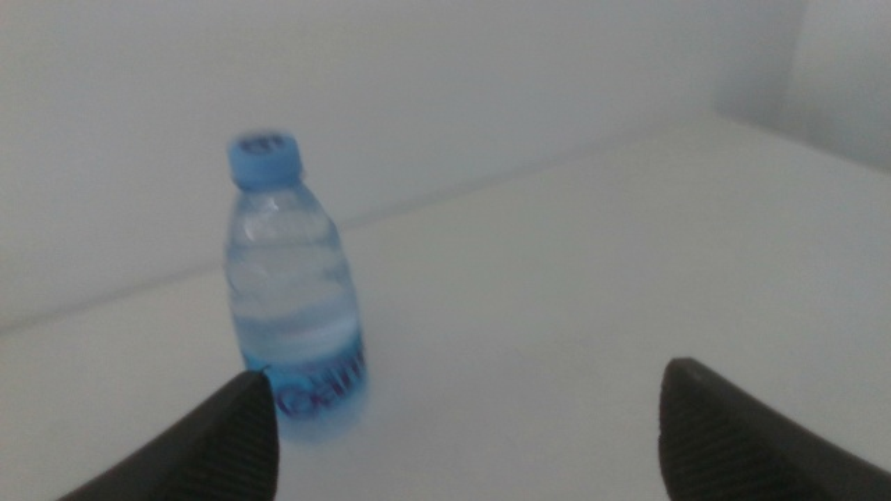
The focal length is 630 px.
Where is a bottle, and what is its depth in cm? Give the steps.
Position in the image: (295, 345)
Endpoints: (251, 134), (321, 414)
Apparent size = √((321 − 251)² + (414 − 134)²) = 289 px
Physical size ≈ 15.3 cm
Depth = focal length × physical size / apparent size = 630 × 15.3 / 289 = 33.4 cm
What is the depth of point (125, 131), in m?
0.439
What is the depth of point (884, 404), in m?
0.357
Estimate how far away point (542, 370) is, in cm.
39.6
